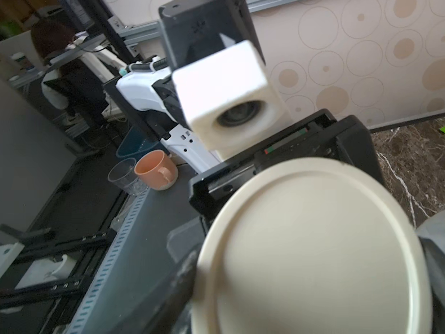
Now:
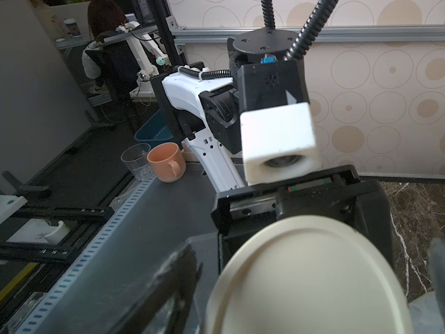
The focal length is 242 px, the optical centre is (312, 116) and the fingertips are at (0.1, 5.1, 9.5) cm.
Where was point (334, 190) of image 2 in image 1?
[312, 138]
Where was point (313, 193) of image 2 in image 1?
[291, 147]
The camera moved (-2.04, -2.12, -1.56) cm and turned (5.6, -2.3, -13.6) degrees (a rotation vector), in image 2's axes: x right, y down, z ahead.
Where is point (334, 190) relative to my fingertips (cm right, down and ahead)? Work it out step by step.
Match in image 1: (312, 138)
Lens distortion: small
Without the rotation = (312, 138) rotated by (-5.6, 2.3, 13.6) degrees = (314, 162)
Shift in y = 162 − 190 = -28 px
Pixels from centre = 162 − 116 = 46 px
Depth = (focal length × move down − pixels from centre × move ahead) ÷ shift = (242 × (-2.12) − 46 × (-1.56)) ÷ (-28) = (-513.04 − (-71.76)) ÷ (-28) = -441.28 ÷ (-28) = 15.8 cm
Right of the camera ≈ 1.4 cm
Down from the camera ≈ 4.5 cm
From the fingertips = (right, down, depth) − fingertips = (1.4, 4.5, 15.8) − (0.1, 5.1, 9.5) = (1.3, -0.6, 6.3) cm
Would closing now pinch that exact spot? no
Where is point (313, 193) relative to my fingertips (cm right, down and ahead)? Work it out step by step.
Match in image 1: (291, 147)
Lens distortion: small
Without the rotation = (291, 147) rotated by (-5.6, 2.3, 13.6) degrees = (291, 166)
Shift in y = 166 − 193 = -27 px
Pixels from centre = 166 − 116 = 50 px
Depth = (focal length × move down − pixels from centre × move ahead) ÷ shift = (242 × (-2.12) − 50 × (-1.56)) ÷ (-27) = (-513.04 − (-78)) ÷ (-27) = -435.04 ÷ (-27) = 16.1 cm
Right of the camera ≈ 0.1 cm
Down from the camera ≈ 4.8 cm
From the fingertips = (right, down, depth) − fingertips = (0.1, 4.8, 16.1) − (0.1, 5.1, 9.5) = (0.0, -0.3, 6.6) cm
Would closing now pinch that exact spot? no
